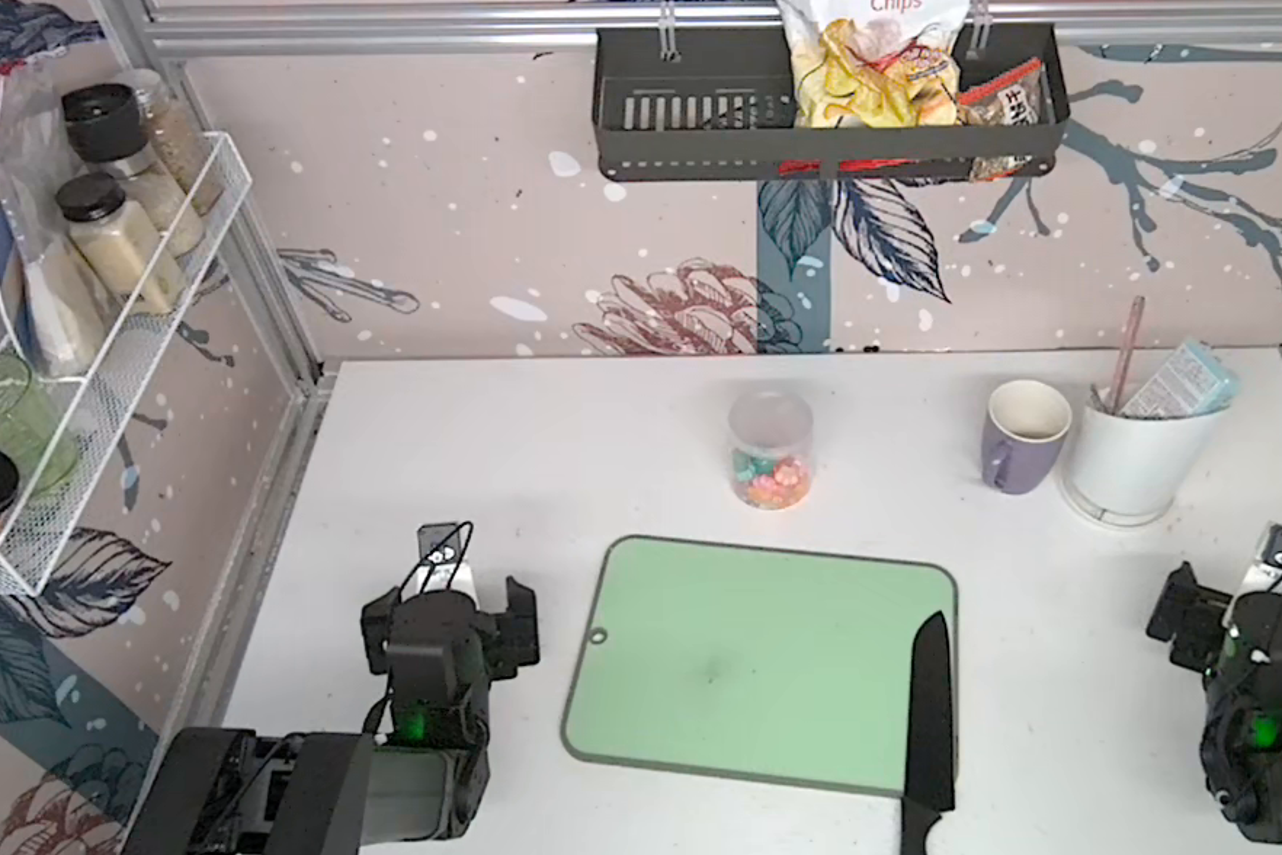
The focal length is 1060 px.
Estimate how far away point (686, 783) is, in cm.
91.9
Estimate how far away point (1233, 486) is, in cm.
110.5
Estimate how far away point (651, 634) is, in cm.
99.6
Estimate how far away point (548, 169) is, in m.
1.098
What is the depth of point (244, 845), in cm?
51.7
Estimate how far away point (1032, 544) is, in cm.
107.4
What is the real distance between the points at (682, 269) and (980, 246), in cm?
33.6
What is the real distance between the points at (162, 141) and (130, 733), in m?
0.522
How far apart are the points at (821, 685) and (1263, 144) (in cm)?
72.1
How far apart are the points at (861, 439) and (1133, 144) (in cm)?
41.6
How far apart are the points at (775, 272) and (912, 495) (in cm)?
30.4
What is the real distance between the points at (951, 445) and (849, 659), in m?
0.289
